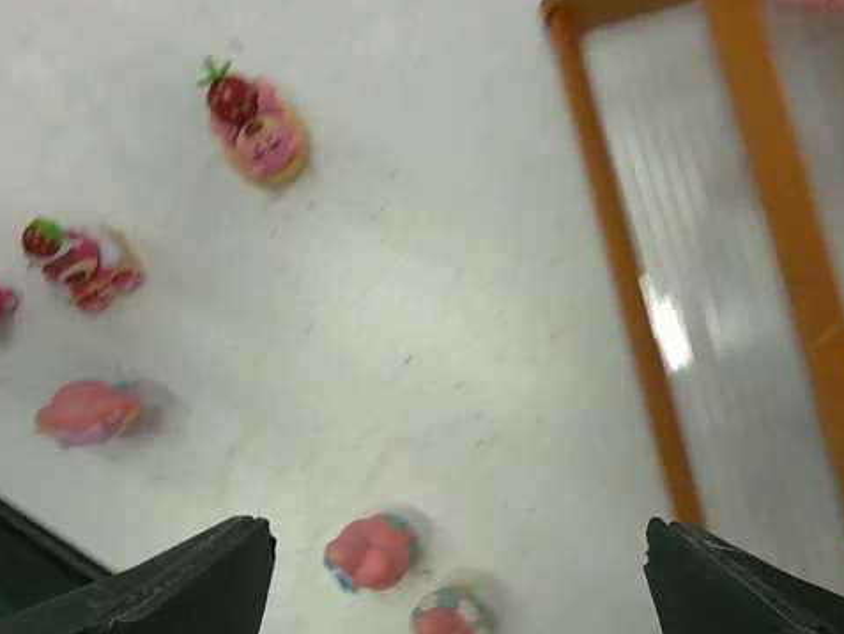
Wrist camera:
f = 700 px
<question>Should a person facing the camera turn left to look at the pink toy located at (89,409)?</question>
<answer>no</answer>
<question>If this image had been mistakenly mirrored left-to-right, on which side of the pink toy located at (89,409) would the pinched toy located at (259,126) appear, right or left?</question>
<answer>left</answer>
